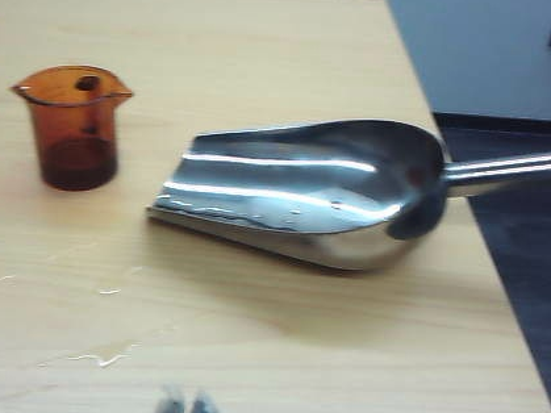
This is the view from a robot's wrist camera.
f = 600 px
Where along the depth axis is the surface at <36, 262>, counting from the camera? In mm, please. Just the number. 319
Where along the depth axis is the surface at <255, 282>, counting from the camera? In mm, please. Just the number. 321
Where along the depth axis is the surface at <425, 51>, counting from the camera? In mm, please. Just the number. 1900
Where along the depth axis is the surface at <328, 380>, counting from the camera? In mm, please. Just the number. 274
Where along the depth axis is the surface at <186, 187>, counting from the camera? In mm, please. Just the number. 370
